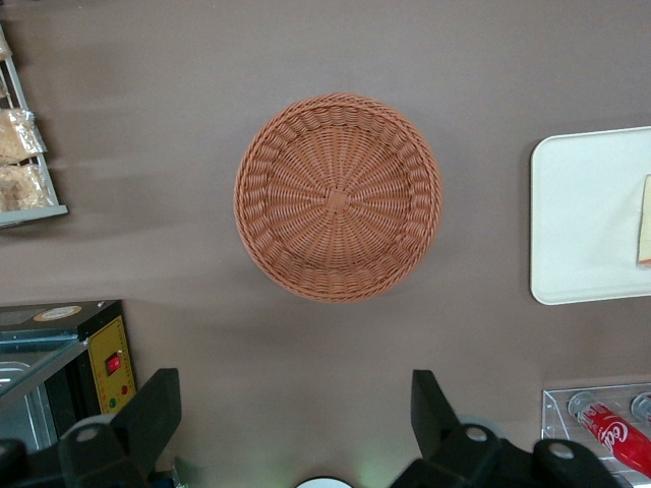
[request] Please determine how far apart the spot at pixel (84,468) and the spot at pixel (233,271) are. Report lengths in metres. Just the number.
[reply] 0.551
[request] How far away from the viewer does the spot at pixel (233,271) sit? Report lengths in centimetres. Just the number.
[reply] 63.3
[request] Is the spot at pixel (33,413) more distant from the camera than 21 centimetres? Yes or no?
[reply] Yes
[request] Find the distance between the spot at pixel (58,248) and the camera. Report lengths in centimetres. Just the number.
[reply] 62.6
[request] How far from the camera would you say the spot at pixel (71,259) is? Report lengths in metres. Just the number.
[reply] 0.629
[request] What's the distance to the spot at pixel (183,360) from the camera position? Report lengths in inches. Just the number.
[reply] 26.2
